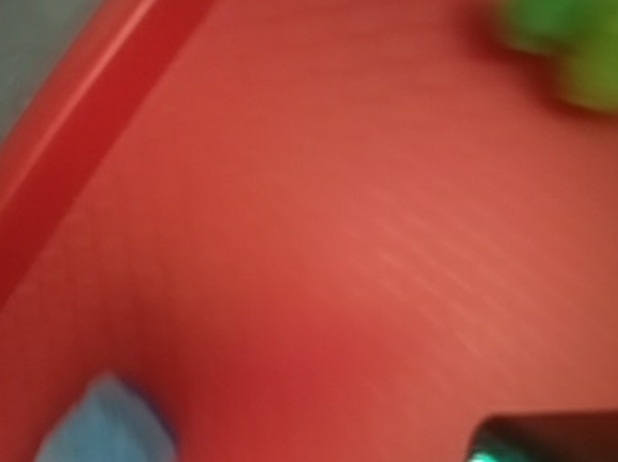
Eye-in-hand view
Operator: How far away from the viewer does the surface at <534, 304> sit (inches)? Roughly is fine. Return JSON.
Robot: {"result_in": 6}
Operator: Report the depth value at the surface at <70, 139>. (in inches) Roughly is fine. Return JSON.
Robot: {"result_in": 6}
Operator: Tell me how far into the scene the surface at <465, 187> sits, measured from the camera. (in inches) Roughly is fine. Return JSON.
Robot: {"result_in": 7}
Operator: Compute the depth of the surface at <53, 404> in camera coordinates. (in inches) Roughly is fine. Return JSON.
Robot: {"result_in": 6}
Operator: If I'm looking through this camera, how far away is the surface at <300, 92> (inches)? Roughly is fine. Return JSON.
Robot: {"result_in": 7}
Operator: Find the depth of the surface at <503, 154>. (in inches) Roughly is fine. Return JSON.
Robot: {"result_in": 7}
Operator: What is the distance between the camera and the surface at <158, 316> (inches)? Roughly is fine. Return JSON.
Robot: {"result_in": 6}
